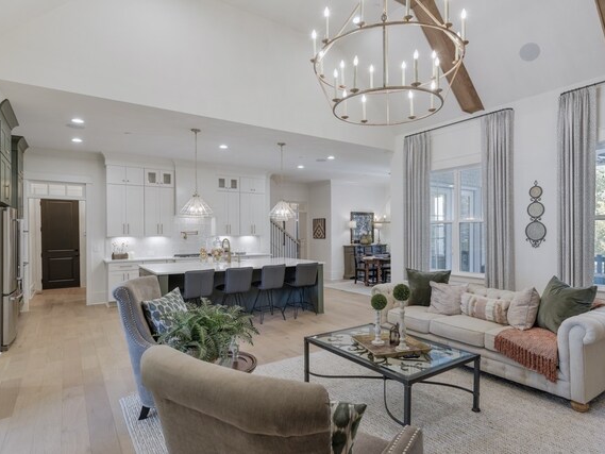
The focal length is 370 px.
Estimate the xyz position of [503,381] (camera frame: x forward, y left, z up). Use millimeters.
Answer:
(3395, -1858, -1423)

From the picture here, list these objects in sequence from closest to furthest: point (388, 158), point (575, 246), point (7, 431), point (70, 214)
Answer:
point (7, 431), point (575, 246), point (388, 158), point (70, 214)

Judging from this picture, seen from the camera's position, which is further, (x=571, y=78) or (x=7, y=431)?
(x=571, y=78)

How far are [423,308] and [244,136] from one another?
3.60 metres

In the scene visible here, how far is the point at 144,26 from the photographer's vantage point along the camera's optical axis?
4.37 m

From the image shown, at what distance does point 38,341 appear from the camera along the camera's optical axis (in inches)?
193

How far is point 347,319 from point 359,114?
3399 mm

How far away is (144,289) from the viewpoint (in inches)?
126

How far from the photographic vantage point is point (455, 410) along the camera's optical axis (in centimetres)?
288

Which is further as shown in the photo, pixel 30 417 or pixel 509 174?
pixel 509 174

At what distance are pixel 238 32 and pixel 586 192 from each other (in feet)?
15.4

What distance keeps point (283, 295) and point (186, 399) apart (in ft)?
17.8

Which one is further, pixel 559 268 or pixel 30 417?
pixel 559 268

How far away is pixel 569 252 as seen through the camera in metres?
4.34

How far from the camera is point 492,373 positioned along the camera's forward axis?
3357 millimetres

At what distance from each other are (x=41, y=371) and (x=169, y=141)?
403 cm

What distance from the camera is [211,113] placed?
4.86 metres

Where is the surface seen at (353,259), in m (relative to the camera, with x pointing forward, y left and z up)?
(10.97, -1.51, -0.97)

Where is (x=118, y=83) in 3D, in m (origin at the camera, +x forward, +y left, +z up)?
(4.28, 2.05, 1.61)

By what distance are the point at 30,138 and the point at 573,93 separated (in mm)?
8058

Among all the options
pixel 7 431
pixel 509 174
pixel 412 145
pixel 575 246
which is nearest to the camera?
pixel 7 431

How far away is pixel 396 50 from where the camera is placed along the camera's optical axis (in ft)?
17.9

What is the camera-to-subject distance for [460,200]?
237 inches
